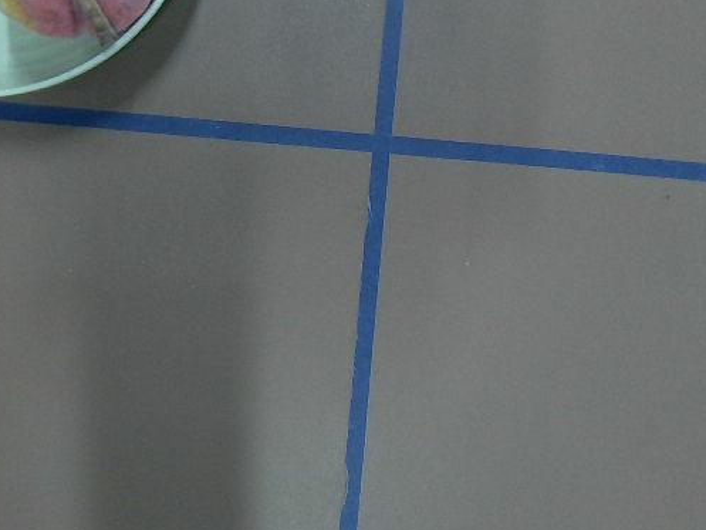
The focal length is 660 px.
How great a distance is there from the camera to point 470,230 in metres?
0.379

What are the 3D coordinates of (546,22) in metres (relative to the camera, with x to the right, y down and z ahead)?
(0.110, -0.139, 0.380)

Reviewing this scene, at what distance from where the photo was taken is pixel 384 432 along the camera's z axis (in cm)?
37.7

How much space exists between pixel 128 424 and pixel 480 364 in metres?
0.205

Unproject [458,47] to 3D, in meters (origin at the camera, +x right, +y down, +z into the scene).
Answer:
(0.060, -0.124, 0.378)

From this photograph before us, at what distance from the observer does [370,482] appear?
0.377 metres

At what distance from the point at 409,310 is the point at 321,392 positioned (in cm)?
7.0

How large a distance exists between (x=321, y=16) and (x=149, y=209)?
146mm

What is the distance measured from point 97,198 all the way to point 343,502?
224 mm

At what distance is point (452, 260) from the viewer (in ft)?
1.242

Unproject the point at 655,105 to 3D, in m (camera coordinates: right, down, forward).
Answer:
(0.175, -0.092, 0.383)

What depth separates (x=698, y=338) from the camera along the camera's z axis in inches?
15.14

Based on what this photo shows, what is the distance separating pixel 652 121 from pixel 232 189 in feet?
0.805

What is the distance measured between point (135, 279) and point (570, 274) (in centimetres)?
25.0

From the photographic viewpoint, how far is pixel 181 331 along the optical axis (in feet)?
1.221

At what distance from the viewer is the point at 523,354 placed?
38.0 cm

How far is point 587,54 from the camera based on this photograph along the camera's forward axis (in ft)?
1.251

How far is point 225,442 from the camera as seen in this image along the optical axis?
1.225ft
